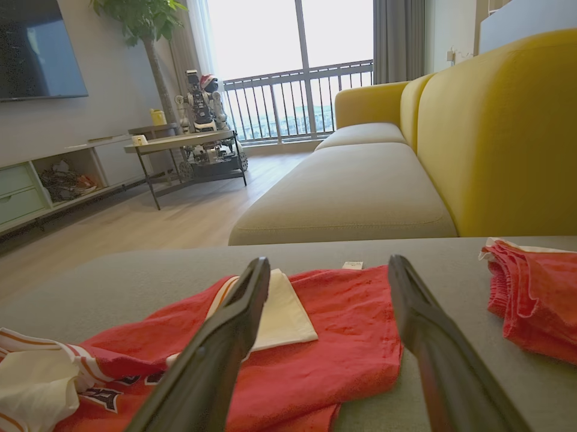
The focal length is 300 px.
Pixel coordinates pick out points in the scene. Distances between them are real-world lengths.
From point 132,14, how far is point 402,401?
3.700 m

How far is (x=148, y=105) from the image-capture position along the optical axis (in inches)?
133.60

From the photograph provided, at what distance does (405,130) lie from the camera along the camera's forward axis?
1.903 meters

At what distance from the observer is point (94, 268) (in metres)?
0.588

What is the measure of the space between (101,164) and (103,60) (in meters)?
1.123

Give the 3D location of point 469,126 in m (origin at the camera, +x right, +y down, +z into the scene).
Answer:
(0.376, -0.187, 0.586)

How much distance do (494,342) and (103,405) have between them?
348 millimetres

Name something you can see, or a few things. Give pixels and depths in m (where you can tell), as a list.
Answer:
- wall television (5, 48): 2.096 m
- railed balcony window (276, 42)

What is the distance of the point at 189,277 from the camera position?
1.553 feet

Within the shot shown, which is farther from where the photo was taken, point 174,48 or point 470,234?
point 174,48

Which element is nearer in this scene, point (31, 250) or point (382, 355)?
point (382, 355)

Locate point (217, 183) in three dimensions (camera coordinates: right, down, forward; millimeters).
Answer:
(-635, -298, 2852)

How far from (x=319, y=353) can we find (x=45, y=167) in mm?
2896

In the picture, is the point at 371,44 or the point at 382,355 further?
the point at 371,44

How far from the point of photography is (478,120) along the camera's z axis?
53.7 centimetres

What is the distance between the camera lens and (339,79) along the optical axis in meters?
3.504

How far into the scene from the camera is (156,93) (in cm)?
349.2

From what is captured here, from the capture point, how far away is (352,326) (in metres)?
0.296
